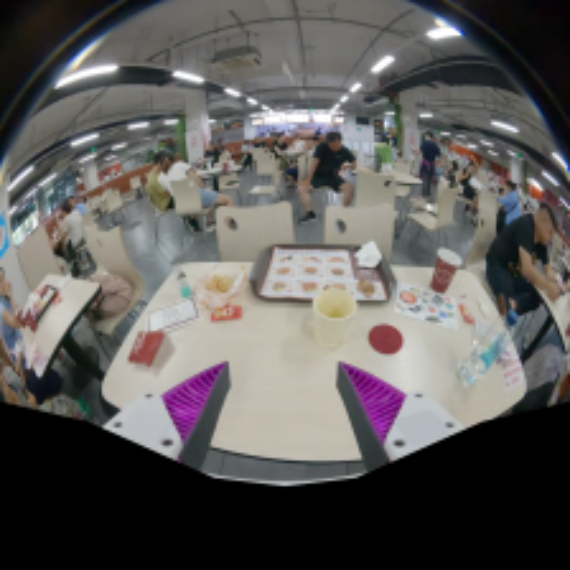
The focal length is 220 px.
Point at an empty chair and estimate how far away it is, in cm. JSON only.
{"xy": [255, 227], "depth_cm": 95.6}
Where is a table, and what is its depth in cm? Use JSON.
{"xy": [268, 357], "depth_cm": 47.1}
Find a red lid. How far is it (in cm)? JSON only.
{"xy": [385, 337], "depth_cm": 49.0}
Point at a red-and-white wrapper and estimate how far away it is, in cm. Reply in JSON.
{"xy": [225, 311], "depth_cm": 58.5}
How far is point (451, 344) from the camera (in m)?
0.44
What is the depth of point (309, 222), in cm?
285.3
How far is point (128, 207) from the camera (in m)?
4.95
